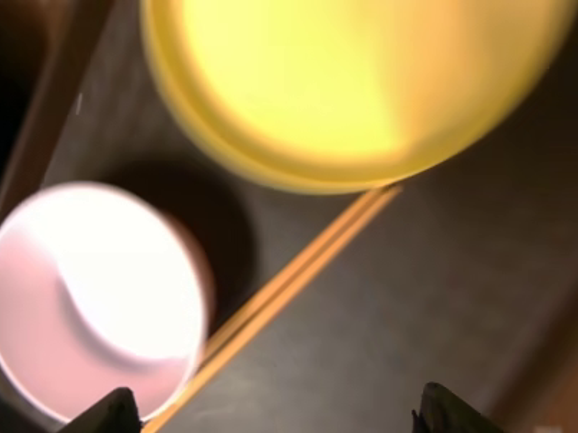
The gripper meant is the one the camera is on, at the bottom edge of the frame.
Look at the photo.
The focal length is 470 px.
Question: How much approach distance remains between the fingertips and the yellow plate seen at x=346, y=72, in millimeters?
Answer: 172 mm

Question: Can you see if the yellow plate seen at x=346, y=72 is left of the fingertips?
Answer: no

